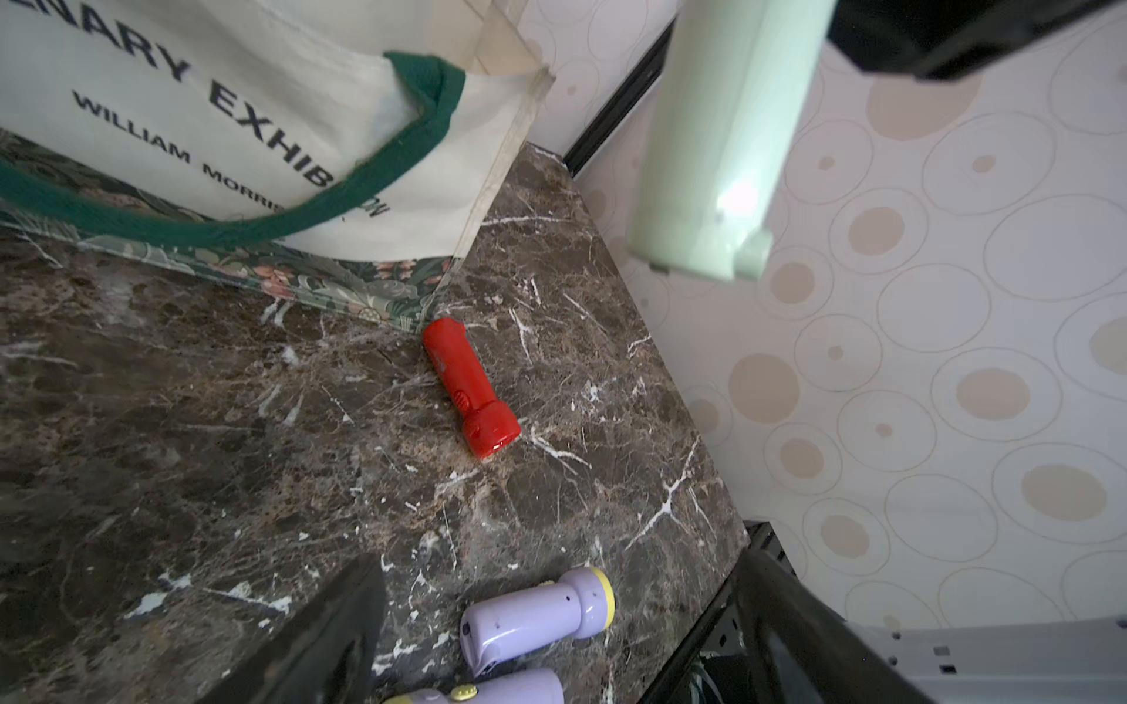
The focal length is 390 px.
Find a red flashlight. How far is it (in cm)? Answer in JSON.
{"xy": [491, 429], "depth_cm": 32.8}
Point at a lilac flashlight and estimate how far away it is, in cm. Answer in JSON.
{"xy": [510, 624], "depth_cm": 27.0}
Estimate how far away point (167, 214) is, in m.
0.220
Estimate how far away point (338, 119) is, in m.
0.180
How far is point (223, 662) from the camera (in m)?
0.203
